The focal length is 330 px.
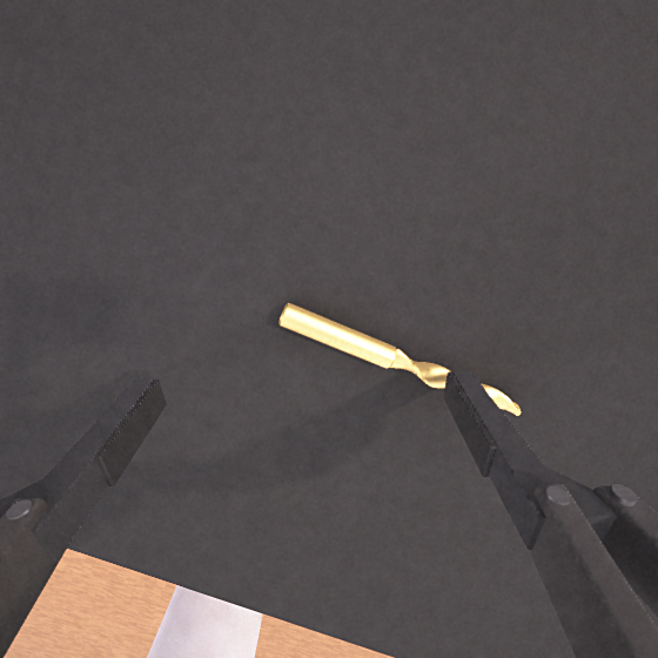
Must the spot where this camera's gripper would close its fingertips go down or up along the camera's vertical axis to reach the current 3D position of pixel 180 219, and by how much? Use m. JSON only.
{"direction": "up", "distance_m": 0.062}

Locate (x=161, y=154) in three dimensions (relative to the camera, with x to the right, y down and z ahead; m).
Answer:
(-0.055, -0.057, 0.109)

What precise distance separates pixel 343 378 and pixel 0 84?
0.151 m

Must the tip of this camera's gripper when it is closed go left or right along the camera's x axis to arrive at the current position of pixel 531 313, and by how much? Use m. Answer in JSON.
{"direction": "right", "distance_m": 0.086}

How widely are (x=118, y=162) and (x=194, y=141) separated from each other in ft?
0.091

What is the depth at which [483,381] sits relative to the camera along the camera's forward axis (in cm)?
14.0

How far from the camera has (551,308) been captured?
0.125 meters

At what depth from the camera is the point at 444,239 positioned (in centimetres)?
11.6

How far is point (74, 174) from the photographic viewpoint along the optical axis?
114 mm

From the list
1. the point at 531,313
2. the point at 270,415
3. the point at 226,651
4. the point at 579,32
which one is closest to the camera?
the point at 579,32

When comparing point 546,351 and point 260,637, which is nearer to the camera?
point 546,351

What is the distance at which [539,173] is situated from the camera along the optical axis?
0.106m

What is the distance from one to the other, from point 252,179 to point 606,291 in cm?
13.2

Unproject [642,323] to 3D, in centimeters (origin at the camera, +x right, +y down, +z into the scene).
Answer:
(11.8, -0.2, 12.5)

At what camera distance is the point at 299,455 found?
0.165m

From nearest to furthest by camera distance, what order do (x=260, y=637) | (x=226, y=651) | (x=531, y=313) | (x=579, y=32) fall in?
1. (x=579, y=32)
2. (x=531, y=313)
3. (x=226, y=651)
4. (x=260, y=637)

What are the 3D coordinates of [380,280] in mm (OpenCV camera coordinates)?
(19, -18, 124)

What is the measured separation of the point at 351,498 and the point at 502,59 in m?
0.189

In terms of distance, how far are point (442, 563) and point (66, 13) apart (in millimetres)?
287

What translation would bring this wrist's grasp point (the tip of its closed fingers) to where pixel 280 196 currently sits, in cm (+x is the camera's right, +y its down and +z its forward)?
(-0.7, -6.8, -1.5)

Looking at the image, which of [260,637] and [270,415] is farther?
[260,637]

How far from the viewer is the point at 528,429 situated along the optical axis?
0.150 m

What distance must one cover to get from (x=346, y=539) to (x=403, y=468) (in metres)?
0.065

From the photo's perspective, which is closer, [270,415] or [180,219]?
[180,219]

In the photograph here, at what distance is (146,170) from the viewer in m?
0.112

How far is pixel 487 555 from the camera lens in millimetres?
191

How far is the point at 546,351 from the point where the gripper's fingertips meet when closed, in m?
0.097
